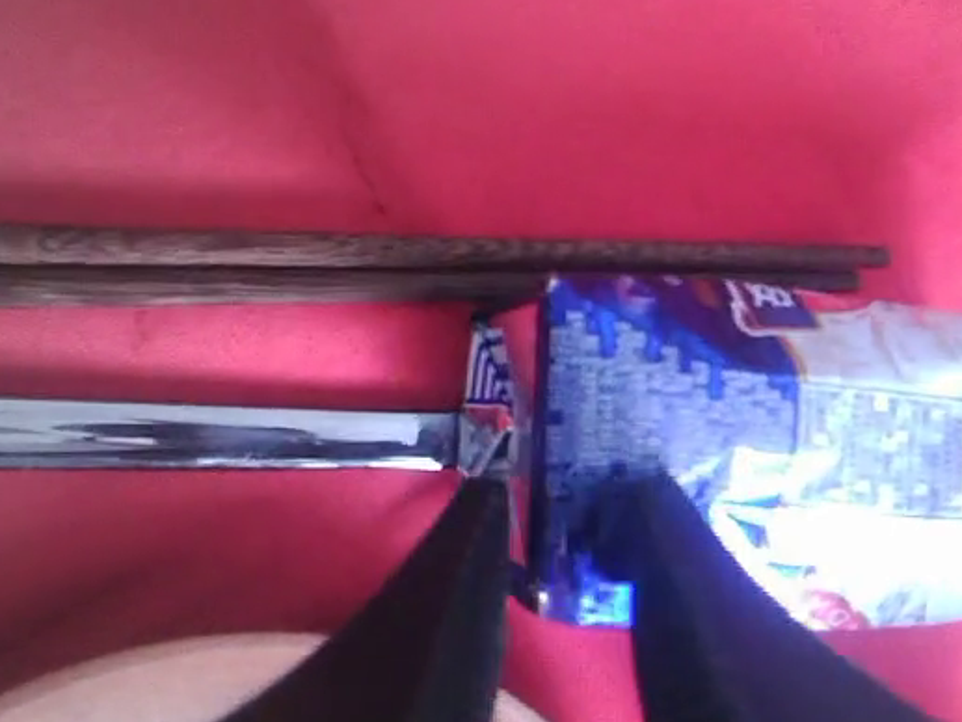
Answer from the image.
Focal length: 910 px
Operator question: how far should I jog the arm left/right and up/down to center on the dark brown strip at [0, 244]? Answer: Adjust 8.5 cm left and 3.2 cm up.
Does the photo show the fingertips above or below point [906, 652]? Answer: The fingertips appear above point [906, 652] in the photo.
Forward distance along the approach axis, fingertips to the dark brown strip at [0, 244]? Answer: About 3.1 cm along the axis.
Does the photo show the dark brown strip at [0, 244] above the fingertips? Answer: Yes.
